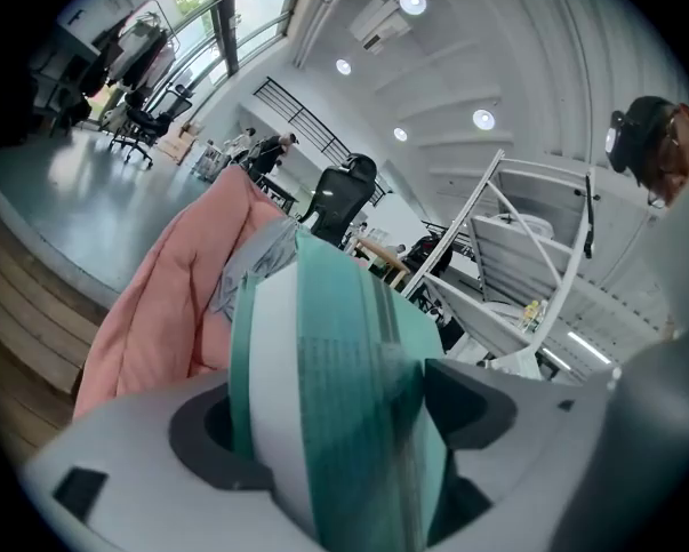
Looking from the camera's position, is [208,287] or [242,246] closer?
[208,287]

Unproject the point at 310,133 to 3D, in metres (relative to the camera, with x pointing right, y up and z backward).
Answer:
(-1.191, 4.786, -4.765)

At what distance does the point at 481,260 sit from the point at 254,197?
4.783 feet

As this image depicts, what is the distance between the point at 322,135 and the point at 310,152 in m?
0.790

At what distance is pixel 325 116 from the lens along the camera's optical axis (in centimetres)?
449.1

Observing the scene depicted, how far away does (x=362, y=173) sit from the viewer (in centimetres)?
102.9

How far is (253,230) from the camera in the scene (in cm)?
45.6

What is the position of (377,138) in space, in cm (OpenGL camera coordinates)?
(117.5, 506.4, -528.9)

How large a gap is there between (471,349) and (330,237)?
2.079m

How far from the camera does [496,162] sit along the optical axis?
28.37 inches

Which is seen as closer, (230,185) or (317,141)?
(230,185)

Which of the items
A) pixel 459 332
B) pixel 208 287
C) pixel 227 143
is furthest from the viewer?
pixel 227 143

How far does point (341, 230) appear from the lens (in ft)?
3.728

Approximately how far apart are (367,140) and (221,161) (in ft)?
15.786

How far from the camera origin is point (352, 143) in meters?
5.213

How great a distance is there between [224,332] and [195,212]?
29.9 centimetres

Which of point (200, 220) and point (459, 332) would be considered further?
point (459, 332)

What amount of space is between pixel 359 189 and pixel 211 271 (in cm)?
95.5

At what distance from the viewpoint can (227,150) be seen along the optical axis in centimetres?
319.6

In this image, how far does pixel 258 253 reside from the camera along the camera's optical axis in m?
0.443

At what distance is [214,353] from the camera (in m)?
0.355

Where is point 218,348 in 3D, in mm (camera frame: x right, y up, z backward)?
(-321, -183, -368)

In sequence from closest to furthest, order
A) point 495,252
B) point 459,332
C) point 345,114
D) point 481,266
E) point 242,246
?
point 242,246 < point 495,252 < point 481,266 < point 459,332 < point 345,114
